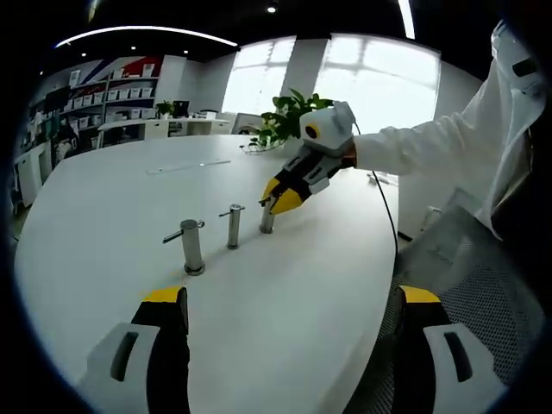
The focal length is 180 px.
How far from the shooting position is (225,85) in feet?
11.37

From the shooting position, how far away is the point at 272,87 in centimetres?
284.1

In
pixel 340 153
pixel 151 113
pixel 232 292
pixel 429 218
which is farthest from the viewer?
pixel 151 113

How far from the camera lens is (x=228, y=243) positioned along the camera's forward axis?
0.804ft

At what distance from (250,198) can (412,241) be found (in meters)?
0.36

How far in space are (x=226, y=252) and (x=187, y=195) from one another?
187 mm

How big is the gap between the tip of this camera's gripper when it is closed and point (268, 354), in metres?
0.08

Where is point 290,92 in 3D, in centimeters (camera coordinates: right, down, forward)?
(4.0, -194.1, 255.3)

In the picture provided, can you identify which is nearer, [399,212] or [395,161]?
[395,161]

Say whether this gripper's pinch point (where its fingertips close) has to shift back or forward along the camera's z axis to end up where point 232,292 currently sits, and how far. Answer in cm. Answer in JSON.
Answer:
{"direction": "forward", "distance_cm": 6.8}

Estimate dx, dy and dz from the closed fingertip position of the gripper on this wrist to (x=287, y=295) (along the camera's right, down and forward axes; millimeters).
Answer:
(-4, 41, 83)

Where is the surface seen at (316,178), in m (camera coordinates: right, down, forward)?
(0.042, -0.047, 0.267)

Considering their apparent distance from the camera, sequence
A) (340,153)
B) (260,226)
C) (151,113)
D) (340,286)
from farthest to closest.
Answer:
(151,113), (260,226), (340,153), (340,286)

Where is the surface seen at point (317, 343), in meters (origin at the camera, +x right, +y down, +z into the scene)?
(0.031, 0.135, 0.148)

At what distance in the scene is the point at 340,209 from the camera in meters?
0.46

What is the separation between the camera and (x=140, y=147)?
583 millimetres

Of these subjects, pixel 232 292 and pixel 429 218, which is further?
pixel 429 218

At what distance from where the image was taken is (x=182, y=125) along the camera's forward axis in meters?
3.24

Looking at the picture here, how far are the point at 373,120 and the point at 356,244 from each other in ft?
7.81

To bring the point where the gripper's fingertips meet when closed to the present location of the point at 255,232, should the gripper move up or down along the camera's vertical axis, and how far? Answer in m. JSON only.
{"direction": "up", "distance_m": 0.023}

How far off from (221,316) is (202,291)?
37 millimetres

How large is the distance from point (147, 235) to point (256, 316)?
0.642 ft

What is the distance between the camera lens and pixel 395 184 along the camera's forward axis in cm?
111.3

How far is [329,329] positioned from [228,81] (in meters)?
4.79

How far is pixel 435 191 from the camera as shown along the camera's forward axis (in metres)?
1.76

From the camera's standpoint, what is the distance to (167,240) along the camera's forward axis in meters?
0.15

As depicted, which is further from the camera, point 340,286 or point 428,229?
point 428,229
